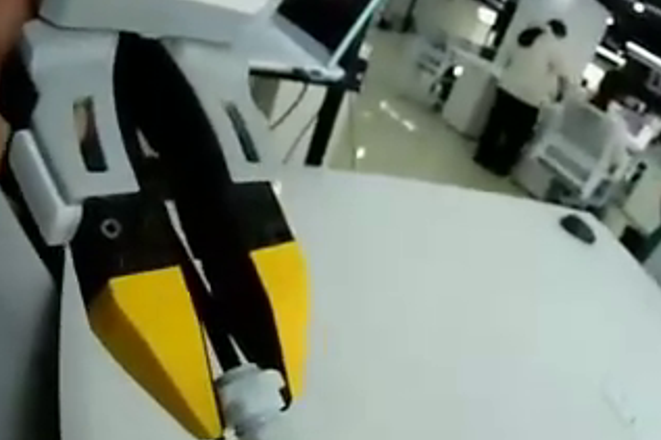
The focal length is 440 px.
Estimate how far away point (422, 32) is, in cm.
468.3
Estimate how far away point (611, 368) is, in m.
0.480
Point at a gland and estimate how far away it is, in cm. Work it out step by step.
Location: (257, 407)
Opposite edges: (231, 433), (288, 417)
Size in the image = √((288 - 231)² + (433 - 417)²) = 59 px
True size ≈ 1.6 cm
Depth = focal length × true size / size in the image = 440 × 1.6 / 59 = 11.9 cm
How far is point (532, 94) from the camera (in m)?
2.783
